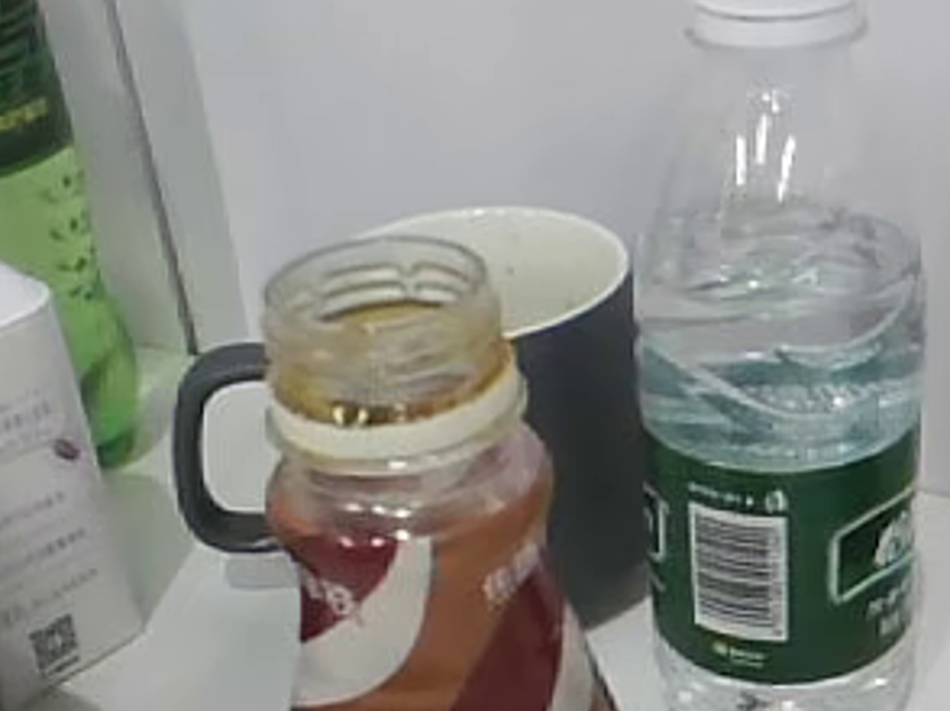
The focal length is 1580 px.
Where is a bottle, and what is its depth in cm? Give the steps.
Location: (780, 273)
Edge pixels: (641, 336), (922, 336)
Span in the image = 922 − 641 = 281 px
True span ≈ 5.5 cm
Distance from the camera = focal length × true span ÷ span in the image = 1580 × 5.5 ÷ 281 = 30.9 cm
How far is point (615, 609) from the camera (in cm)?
39.2
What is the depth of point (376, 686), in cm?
20.0
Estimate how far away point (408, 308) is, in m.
0.195
